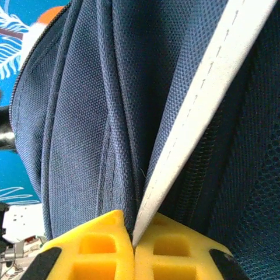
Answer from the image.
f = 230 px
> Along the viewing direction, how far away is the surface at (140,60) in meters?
0.086 m
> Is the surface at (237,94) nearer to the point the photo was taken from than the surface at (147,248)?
Nope
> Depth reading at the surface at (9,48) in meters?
0.591 m
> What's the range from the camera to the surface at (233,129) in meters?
0.093 m
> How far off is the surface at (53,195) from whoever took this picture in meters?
0.130 m
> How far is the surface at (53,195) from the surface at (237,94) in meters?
0.108 m
